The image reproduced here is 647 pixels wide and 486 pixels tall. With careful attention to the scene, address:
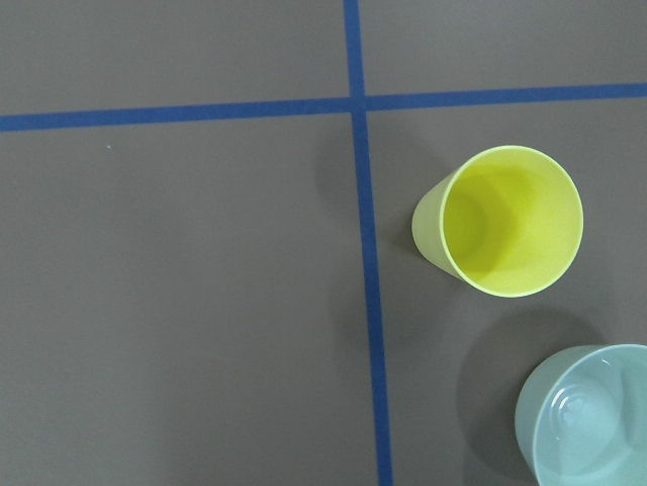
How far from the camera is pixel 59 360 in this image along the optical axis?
11.42 inches

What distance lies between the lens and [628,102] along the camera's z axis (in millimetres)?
331

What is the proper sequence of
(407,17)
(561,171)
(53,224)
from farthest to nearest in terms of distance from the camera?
(407,17)
(53,224)
(561,171)

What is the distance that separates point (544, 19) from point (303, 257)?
0.23m

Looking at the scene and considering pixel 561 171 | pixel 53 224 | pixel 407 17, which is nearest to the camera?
pixel 561 171

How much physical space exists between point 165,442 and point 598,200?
33.4cm

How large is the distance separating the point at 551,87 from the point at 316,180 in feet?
0.58

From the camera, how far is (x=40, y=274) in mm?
289

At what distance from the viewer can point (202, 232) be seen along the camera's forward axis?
11.78 inches

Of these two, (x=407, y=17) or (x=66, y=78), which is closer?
(x=66, y=78)

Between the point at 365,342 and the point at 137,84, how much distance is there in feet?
0.72

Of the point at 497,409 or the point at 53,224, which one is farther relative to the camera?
the point at 497,409

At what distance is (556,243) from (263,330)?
0.594ft

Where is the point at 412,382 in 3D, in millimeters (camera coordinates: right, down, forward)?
(60, 91, 315)

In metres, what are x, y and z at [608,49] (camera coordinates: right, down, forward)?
(0.200, -0.138, 0.329)

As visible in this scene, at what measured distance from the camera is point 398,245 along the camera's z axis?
0.31 metres

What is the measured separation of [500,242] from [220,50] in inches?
8.55

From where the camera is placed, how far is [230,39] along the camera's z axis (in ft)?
0.99

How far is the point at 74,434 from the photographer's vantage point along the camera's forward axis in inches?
11.47

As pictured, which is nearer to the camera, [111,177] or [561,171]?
[561,171]

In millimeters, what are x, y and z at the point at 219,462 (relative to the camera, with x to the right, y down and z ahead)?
(-67, 139, 301)

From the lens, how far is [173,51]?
29.7 cm

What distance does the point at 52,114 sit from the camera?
0.29m
